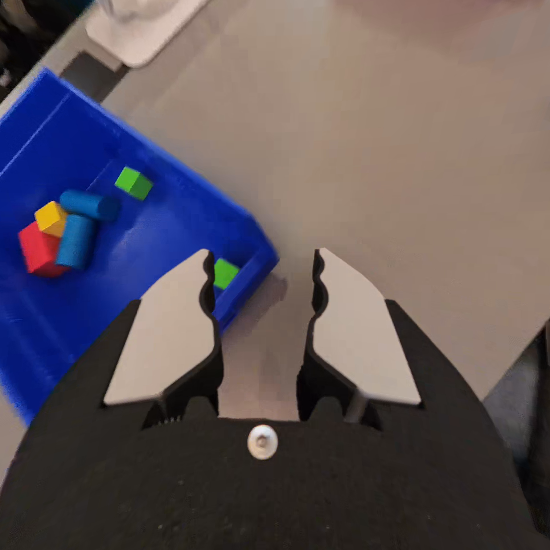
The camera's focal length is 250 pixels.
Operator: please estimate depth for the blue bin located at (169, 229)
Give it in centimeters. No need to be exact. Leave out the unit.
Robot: 29
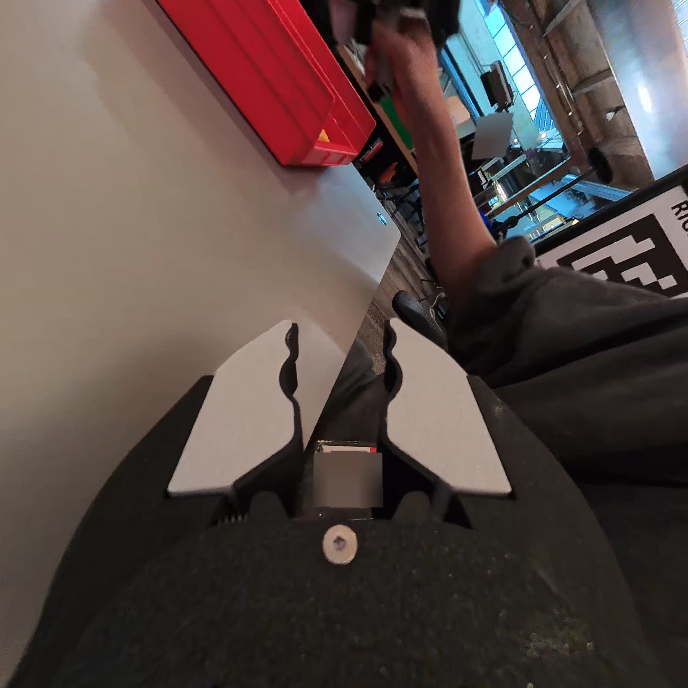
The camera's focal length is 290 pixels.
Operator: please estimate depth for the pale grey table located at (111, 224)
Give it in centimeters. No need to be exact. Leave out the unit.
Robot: 18
